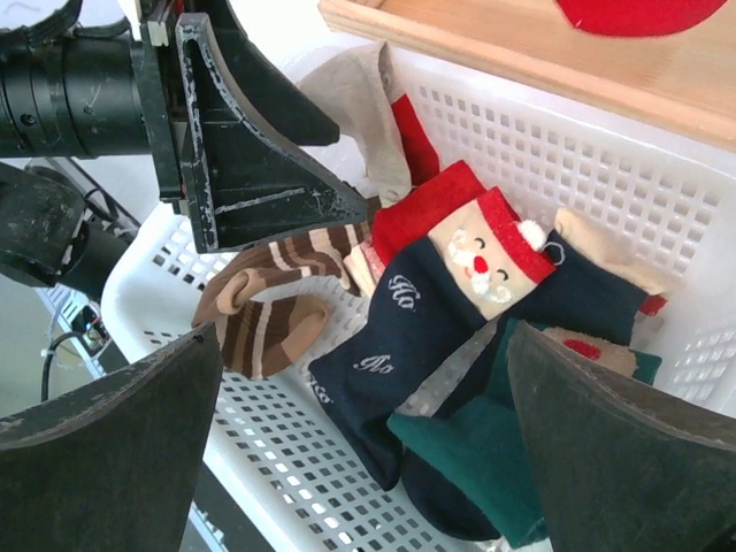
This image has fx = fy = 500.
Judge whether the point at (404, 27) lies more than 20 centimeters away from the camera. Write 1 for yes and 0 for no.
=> 1
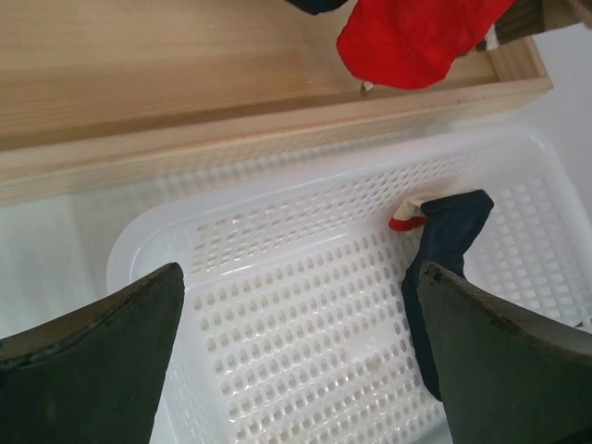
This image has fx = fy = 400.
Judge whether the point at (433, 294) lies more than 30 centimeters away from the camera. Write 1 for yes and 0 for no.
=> 0
